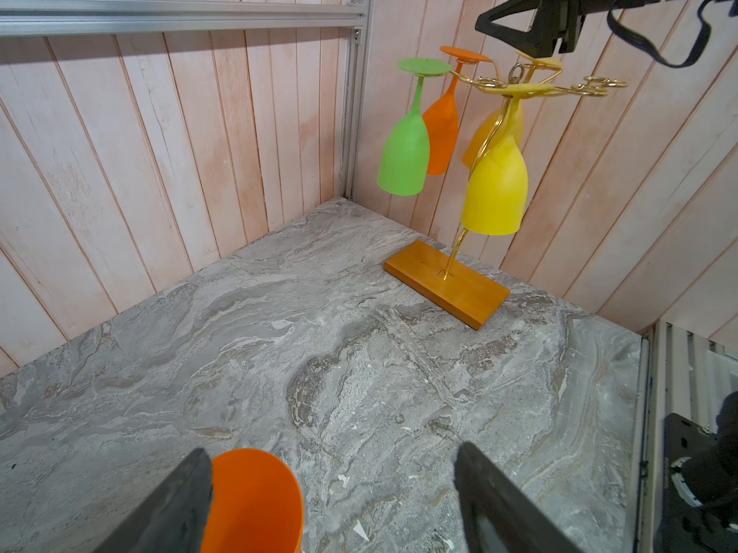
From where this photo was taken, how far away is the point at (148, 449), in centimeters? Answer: 34.2
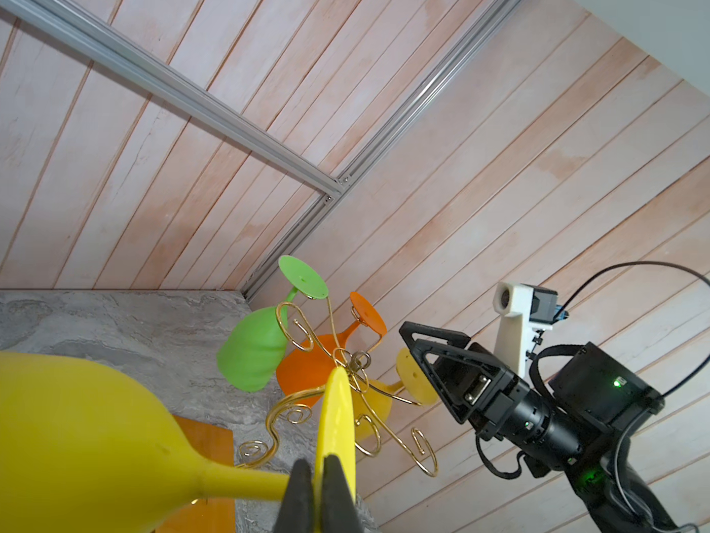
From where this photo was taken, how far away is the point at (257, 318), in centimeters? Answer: 43.7
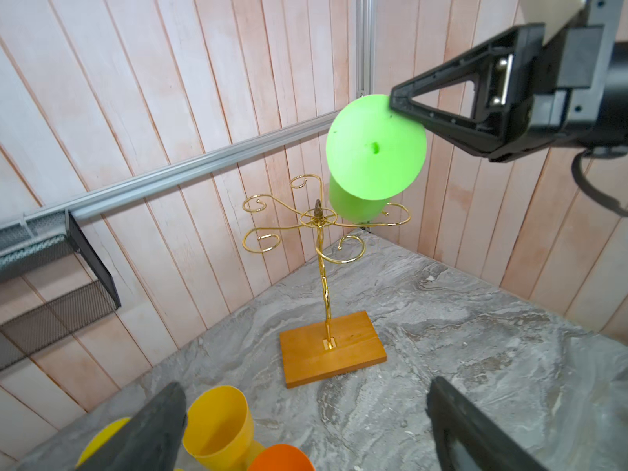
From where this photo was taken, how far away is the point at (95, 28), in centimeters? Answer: 40.6
